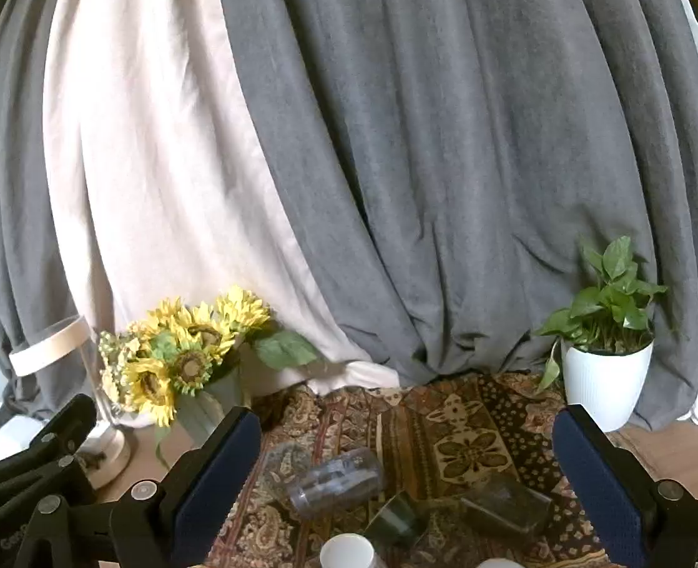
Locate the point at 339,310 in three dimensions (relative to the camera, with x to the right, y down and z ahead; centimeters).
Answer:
(-1.7, 4.7, 68.6)

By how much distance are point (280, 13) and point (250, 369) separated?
56.5 cm

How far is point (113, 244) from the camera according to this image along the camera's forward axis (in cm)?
61.0

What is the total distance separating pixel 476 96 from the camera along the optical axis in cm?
42.2

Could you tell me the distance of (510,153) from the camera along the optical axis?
511 millimetres

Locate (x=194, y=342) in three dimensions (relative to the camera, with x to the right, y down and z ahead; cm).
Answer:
(-21.0, 7.5, 48.5)

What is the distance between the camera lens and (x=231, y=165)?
0.581m

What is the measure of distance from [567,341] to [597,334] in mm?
43

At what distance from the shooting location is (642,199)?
385 millimetres

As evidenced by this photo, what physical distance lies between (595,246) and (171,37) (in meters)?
0.729

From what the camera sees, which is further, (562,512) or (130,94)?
(130,94)

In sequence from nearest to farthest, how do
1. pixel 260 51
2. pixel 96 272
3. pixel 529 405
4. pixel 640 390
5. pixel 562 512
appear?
pixel 562 512, pixel 640 390, pixel 260 51, pixel 529 405, pixel 96 272

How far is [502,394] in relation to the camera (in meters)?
0.606

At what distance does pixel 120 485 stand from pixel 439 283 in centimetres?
67.4

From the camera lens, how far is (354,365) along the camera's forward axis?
70.0 centimetres

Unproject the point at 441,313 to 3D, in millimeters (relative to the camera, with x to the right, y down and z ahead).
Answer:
(145, 46, 588)

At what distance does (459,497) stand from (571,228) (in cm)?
40.9

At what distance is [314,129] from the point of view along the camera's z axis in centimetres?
48.6

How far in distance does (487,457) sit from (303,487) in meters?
0.260

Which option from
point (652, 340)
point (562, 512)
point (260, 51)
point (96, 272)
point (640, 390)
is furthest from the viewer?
point (96, 272)

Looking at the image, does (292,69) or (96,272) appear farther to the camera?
(96,272)

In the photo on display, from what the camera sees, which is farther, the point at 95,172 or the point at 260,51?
the point at 95,172

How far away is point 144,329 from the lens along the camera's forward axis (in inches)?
19.44
